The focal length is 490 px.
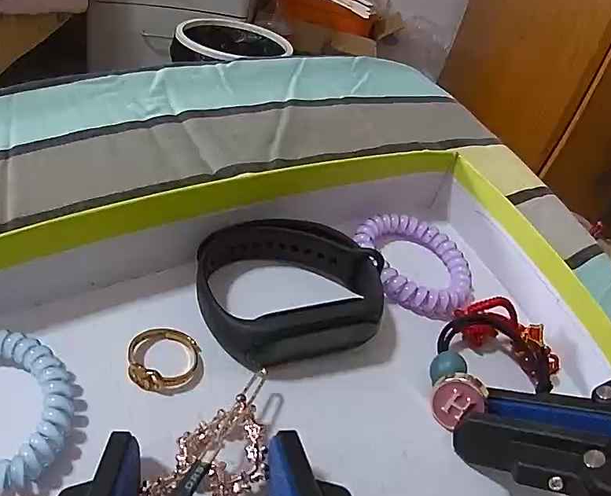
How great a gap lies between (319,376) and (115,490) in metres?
0.084

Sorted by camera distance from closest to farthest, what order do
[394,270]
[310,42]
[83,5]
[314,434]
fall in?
1. [314,434]
2. [394,270]
3. [83,5]
4. [310,42]

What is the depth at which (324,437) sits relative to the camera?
0.140 meters

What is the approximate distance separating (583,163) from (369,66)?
682 millimetres

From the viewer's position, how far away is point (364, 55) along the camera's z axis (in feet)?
4.230

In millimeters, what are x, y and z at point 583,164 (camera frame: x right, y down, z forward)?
(546, -177, 819)

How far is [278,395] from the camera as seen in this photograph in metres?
0.145

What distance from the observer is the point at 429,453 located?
0.146m

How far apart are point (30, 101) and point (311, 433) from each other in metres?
0.218

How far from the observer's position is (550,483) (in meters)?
0.117

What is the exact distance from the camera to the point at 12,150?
0.637 feet

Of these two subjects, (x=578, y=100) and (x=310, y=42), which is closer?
(x=578, y=100)

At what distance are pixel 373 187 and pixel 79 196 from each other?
0.124 meters

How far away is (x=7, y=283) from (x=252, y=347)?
0.263ft

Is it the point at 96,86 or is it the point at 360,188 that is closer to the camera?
the point at 360,188

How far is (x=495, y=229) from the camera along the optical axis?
217 millimetres

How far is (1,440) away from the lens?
0.108m

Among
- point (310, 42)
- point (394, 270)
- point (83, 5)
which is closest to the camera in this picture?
point (394, 270)

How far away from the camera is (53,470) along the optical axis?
0.107m

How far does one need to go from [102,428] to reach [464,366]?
12.0cm

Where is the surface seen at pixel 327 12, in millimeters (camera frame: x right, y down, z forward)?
(86, -646, 1220)

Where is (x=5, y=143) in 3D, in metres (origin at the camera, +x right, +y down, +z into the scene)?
(-0.140, -0.056, 0.196)

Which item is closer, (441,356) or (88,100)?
(441,356)
